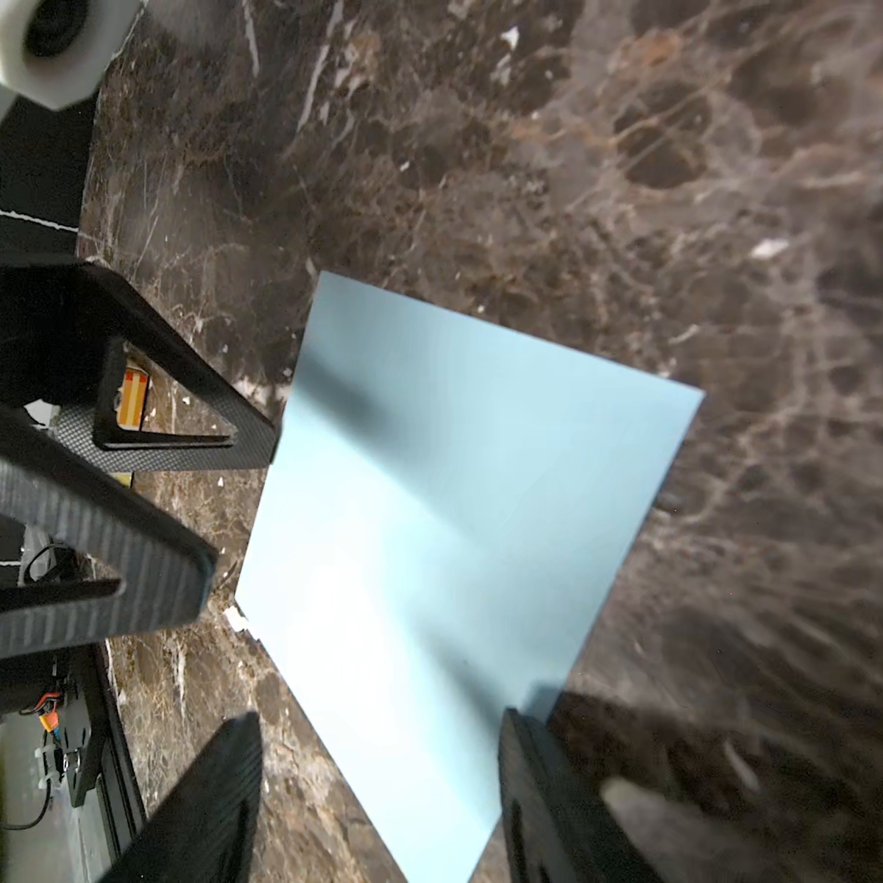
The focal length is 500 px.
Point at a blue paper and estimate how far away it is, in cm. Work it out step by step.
Pixel: (477, 452)
Opposite edges: (363, 807), (513, 332)
Size in the image = √((513 − 363)² + (807 − 332)²) = 498 px
Actual size ≈ 11.9 cm
Distance = focal length × actual size ÷ size in the image = 500 × 11.9 ÷ 498 = 11.9 cm
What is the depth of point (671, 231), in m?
0.09
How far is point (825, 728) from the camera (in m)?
0.07
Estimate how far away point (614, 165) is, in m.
0.09
